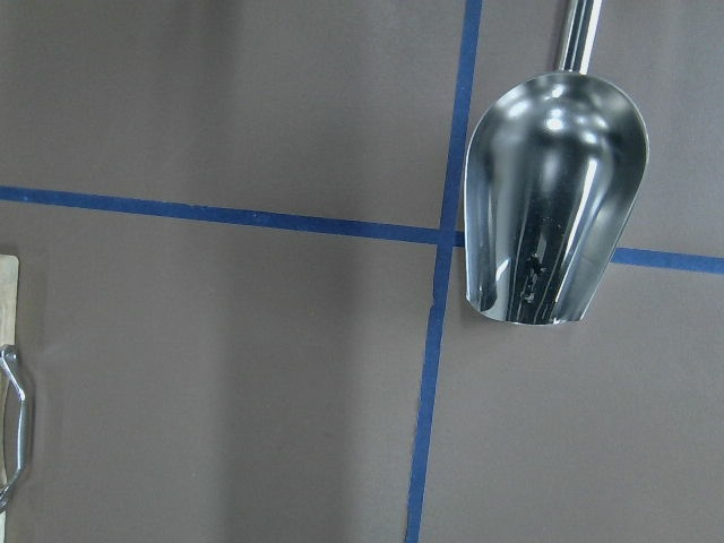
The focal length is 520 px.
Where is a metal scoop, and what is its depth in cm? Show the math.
Location: (559, 149)
Edges: (503, 319), (590, 57)
Size in the image = sqrt((590 - 503)**2 + (319 - 57)**2) = 276 px
Actual size ~ 16.8 cm
Distance = focal length * actual size / size in the image = 520 * 16.8 / 276 = 31.7 cm
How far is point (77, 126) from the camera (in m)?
0.354
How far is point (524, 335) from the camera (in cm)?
33.6
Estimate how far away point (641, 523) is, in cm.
33.5
